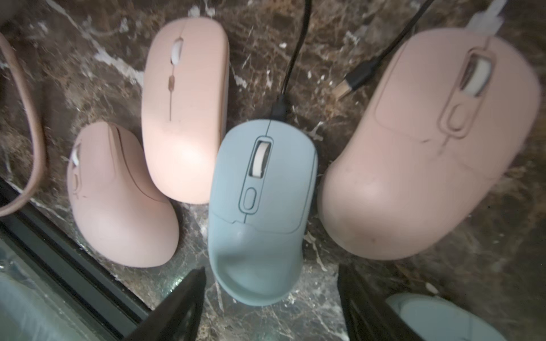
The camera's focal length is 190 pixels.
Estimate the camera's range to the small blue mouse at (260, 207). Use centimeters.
I'd say 9.4 cm.
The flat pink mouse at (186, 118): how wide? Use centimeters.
That'd be about 5.5 cm.
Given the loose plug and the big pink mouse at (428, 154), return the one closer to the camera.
It looks like the big pink mouse is nearer.
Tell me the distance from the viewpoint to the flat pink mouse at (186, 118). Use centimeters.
Approximately 11.2 cm.
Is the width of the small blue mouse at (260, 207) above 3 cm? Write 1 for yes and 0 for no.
1
